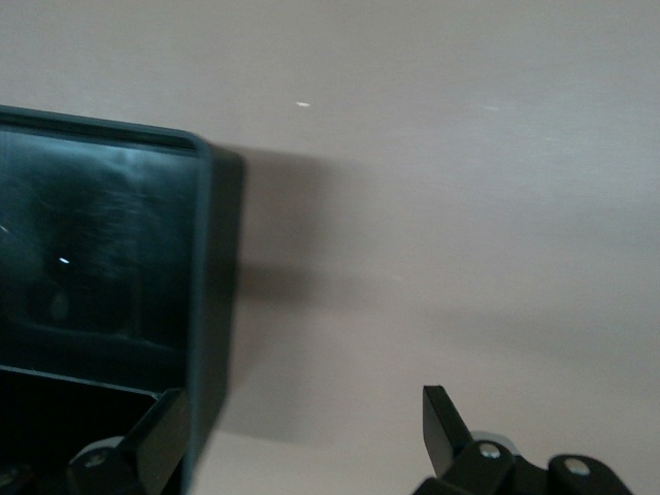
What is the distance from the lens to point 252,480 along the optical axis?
364 mm

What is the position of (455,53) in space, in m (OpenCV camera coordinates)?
(0.086, -0.137, 0.278)

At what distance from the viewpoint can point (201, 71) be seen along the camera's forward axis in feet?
0.966

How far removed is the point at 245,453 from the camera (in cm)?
35.9

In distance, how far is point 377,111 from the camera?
290mm

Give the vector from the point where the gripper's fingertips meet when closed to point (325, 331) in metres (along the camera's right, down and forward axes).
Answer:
(0.005, 0.008, 0.164)

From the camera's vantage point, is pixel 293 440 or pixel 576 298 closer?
pixel 576 298

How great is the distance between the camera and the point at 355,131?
0.294 meters

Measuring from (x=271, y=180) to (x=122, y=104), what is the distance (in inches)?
5.11

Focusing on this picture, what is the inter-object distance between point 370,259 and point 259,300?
0.319 feet

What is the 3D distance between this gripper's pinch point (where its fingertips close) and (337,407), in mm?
194

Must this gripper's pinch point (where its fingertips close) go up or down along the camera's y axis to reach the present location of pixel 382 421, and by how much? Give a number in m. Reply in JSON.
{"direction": "down", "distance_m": 0.088}

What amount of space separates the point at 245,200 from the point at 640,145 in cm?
28.9

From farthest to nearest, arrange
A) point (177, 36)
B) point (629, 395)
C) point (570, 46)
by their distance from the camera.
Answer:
point (629, 395)
point (177, 36)
point (570, 46)

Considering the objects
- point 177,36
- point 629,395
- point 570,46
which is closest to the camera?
point 570,46

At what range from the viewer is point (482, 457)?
0.331ft

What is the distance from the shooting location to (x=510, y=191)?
0.293 m

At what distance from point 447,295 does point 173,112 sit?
0.832ft

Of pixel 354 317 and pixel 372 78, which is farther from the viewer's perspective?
pixel 354 317

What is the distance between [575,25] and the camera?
26.7 centimetres

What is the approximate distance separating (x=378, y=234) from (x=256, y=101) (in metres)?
0.136

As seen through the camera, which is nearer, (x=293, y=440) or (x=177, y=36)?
(x=177, y=36)

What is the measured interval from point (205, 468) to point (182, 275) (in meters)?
0.187

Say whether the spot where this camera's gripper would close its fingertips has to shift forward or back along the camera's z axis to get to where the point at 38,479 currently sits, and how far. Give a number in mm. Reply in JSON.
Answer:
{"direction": "back", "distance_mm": 61}

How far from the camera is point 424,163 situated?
29.4cm

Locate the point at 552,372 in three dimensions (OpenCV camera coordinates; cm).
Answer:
(17.7, 10.0, 31.9)

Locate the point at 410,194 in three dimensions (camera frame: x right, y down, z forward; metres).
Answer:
(0.059, -0.041, 0.300)
